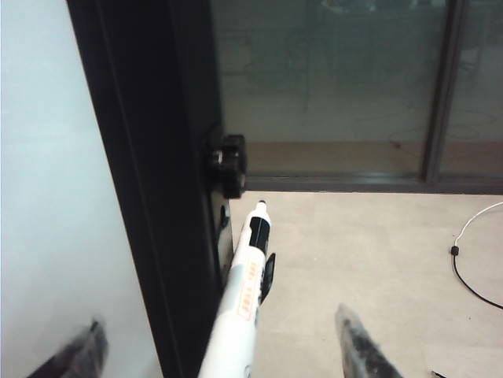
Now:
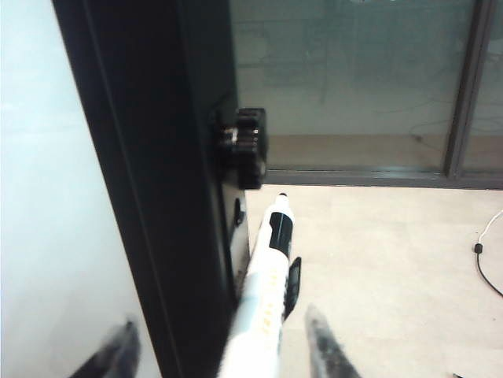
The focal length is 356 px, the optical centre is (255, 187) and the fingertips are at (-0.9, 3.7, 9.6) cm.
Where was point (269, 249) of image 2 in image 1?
[249, 247]
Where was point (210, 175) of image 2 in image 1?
[201, 187]
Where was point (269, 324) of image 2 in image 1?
[248, 303]
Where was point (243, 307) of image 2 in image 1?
[228, 292]
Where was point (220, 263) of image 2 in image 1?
[209, 258]
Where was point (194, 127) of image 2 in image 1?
[190, 151]
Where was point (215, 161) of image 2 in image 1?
[205, 177]
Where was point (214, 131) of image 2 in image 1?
[205, 153]
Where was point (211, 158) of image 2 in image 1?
[202, 174]
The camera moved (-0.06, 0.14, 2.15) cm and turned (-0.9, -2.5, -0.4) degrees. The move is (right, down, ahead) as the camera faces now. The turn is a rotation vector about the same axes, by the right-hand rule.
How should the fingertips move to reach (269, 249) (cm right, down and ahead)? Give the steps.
Match in image 1: (249, 247)
Lens distortion: small
Corrected for the turn = (249, 247) rotated by (0.9, 2.5, 0.4) degrees = (264, 241)
Disparity in y = 241 - 249 = -8 px, too small to triangulate
Depth ≈ 12.6 cm
Right of the camera = (x - centre x) × depth / focal length = (269 - 255) × 12.6 / 356 = 0.5 cm
Down from the camera = (y - centre y) × depth / focal length = (249 - 187) × 12.6 / 356 = 2.2 cm
Offset = (right, down, depth) - fingertips = (0.5, 2.2, 12.6) - (-0.9, 3.7, 9.6) = (1.4, -1.5, 3.0) cm
Between the fingers? no
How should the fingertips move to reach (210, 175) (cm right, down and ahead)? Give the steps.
Match in image 1: (201, 187)
Lens distortion: small
Corrected for the turn = (201, 187) rotated by (0.9, 2.5, 0.4) degrees = (217, 181)
Disparity in x = 217 - 210 = 7 px, too small to triangulate
Depth ≈ 8.6 cm
Right of the camera = (x - centre x) × depth / focal length = (210 - 255) × 8.6 / 356 = -1.1 cm
Down from the camera = (y - centre y) × depth / focal length = (175 - 187) × 8.6 / 356 = -0.3 cm
Offset = (right, down, depth) - fingertips = (-1.1, -0.3, 8.6) - (-0.9, 3.7, 9.6) = (-0.2, -4.0, -1.0) cm
Between the fingers? no
